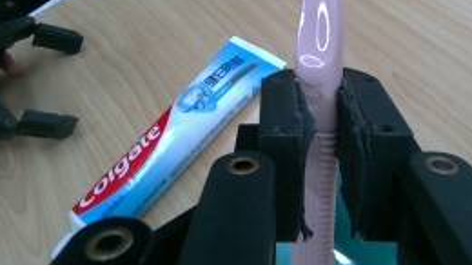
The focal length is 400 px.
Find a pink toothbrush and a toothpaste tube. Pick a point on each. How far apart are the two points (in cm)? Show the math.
Pink toothbrush: at (318, 39), depth ≈ 9.0 cm
Toothpaste tube: at (129, 187), depth ≈ 26.4 cm
Difference in the image plane ≈ 13.8 cm
Depth difference = 26.4 - 9.0 = 17.4 cm
Distance = sqrt(difference in the image plane^2 + depth difference^2) = sqrt(13.8^2 + 17.4^2) = 22.2 cm
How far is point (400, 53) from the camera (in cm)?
32.9
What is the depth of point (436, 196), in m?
0.061
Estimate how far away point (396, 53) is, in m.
0.330
